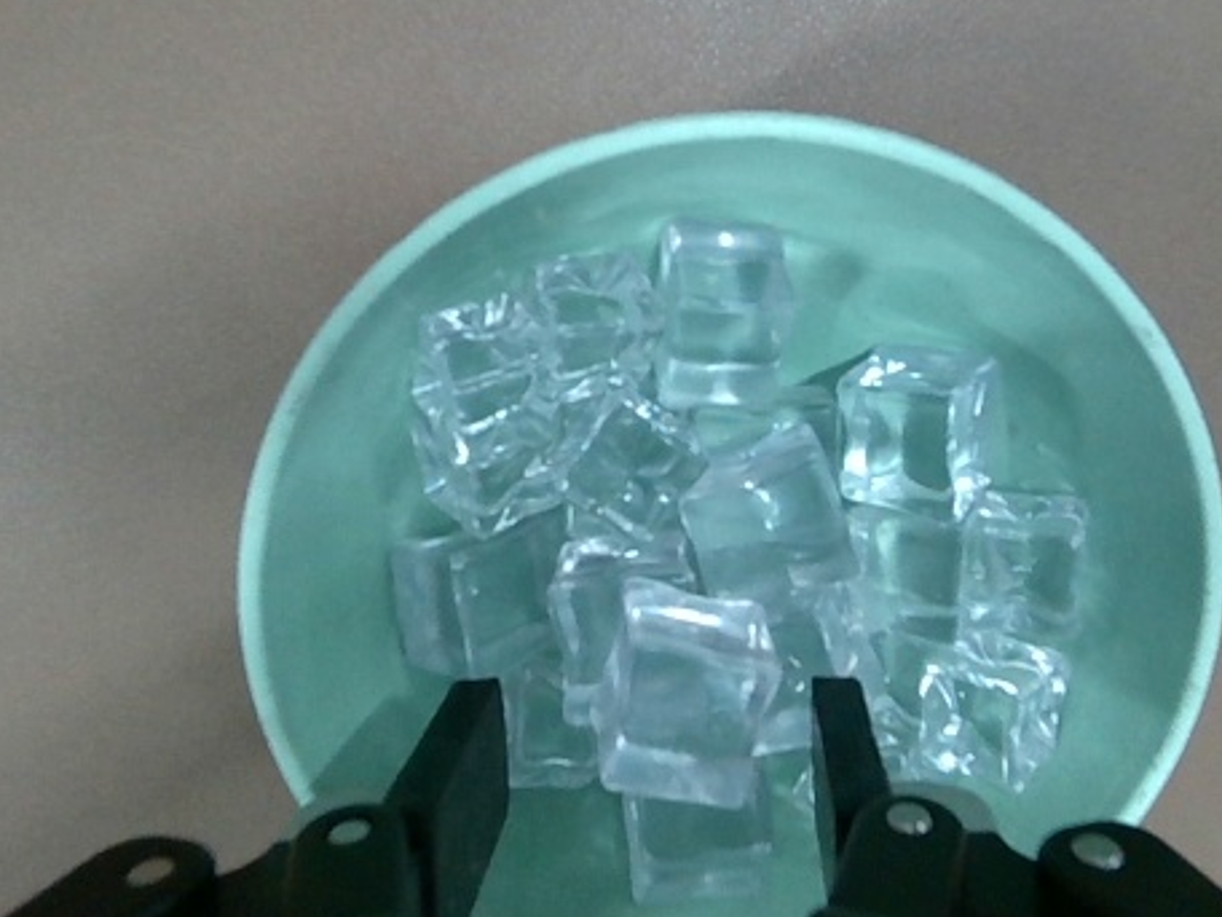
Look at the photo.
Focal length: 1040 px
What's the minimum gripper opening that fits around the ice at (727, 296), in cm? 2.0cm
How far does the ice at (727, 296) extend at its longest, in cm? 2.9cm
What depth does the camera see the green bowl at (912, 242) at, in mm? 155mm
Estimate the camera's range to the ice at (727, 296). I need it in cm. 16.4cm
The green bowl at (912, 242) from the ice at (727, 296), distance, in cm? 3.0cm
